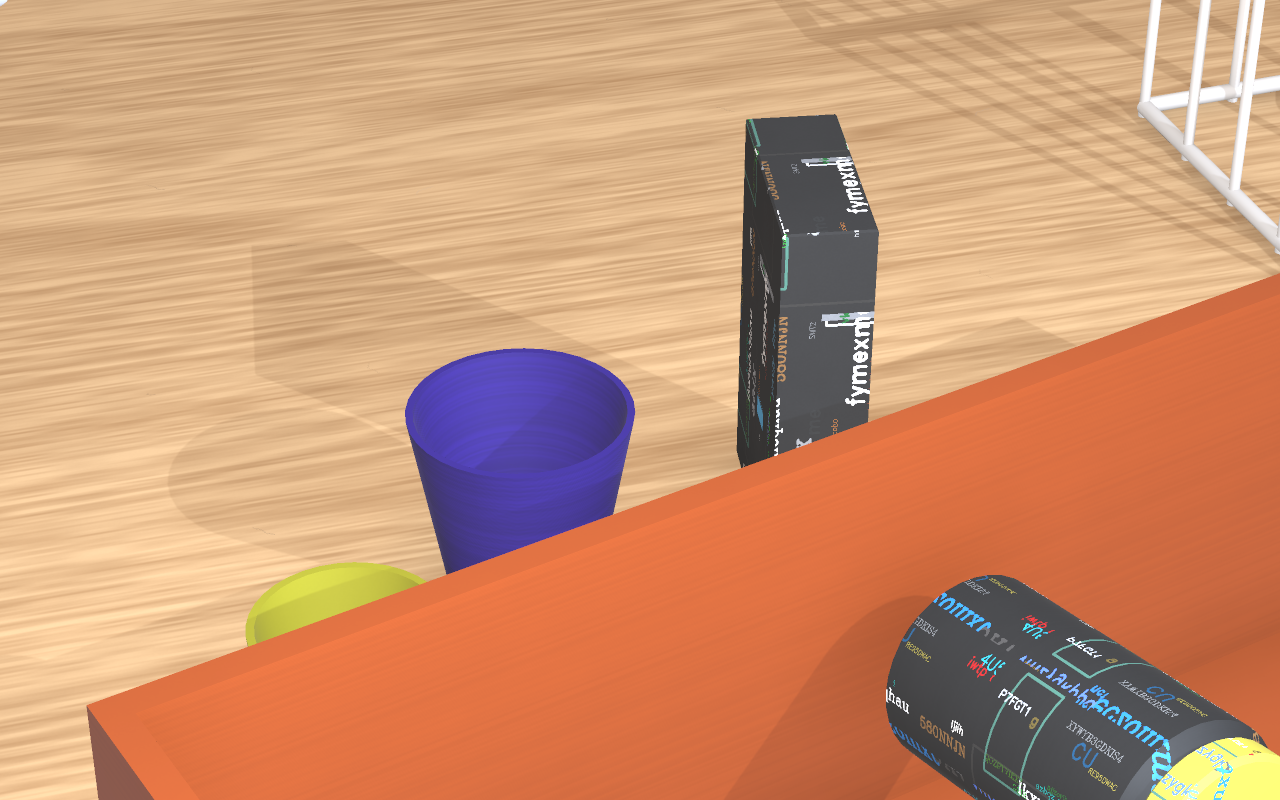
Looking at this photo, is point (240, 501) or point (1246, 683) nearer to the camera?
point (1246, 683)

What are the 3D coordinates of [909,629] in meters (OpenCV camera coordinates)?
(0.092, 0.078, 1.020)

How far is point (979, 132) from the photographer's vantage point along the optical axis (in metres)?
1.528

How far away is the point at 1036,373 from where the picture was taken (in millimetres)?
1038

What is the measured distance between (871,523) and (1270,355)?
0.178 meters

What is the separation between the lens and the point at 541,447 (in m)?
1.234

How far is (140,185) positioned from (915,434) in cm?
59.0

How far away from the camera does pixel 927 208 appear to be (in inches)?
57.67

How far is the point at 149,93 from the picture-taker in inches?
61.35

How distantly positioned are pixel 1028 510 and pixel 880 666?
7.6cm

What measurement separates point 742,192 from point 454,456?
12.25 inches

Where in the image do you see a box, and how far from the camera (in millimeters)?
[803, 287], 1140 millimeters

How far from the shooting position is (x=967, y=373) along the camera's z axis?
1345 mm

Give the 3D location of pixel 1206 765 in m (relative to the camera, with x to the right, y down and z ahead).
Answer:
(0.175, 0.113, 0.924)

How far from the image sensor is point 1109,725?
0.948m

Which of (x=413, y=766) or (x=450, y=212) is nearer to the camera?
(x=413, y=766)

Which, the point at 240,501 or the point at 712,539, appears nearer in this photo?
the point at 712,539

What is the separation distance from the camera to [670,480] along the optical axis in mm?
1276
